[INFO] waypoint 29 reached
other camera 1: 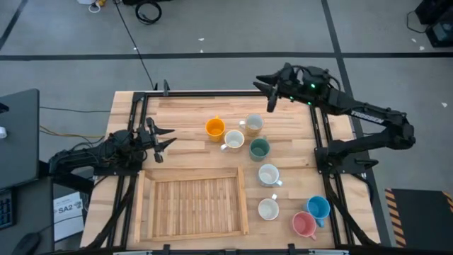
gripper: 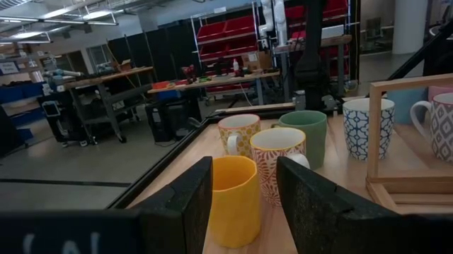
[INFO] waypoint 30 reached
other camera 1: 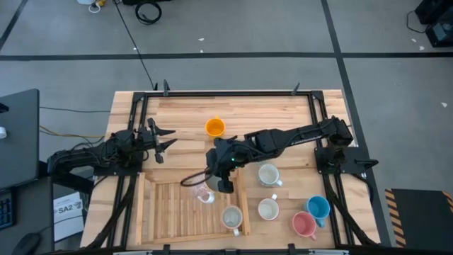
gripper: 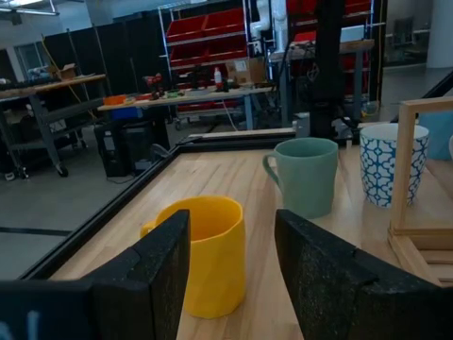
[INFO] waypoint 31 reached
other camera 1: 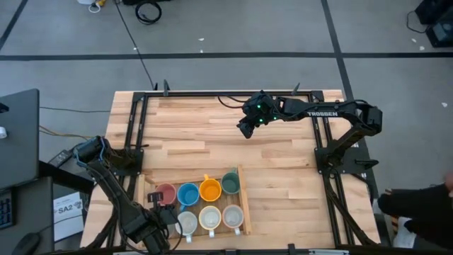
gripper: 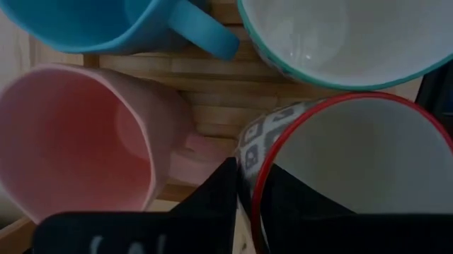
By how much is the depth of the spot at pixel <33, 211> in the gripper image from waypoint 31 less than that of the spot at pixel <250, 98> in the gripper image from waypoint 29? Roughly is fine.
4.1m
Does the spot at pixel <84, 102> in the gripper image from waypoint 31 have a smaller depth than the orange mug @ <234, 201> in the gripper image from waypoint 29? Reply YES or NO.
YES
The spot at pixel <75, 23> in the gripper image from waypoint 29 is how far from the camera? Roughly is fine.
about 5.4m
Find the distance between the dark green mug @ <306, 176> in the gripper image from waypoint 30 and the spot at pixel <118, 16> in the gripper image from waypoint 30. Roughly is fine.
about 5.5m
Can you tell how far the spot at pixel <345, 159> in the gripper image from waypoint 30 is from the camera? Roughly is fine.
about 0.6m
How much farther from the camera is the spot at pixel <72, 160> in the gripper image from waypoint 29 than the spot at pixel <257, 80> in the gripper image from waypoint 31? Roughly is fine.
3.5m
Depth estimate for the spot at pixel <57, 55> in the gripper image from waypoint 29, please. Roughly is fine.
about 5.6m
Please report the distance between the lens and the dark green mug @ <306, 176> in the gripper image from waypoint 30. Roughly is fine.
about 0.4m
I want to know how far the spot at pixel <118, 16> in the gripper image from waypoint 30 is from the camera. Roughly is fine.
about 4.9m
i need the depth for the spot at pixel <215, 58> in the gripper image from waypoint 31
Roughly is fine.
about 0.2m
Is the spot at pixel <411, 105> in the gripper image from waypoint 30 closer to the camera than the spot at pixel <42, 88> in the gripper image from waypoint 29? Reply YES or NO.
YES
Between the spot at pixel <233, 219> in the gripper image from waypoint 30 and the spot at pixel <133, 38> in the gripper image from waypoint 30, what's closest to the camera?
the spot at pixel <233, 219> in the gripper image from waypoint 30
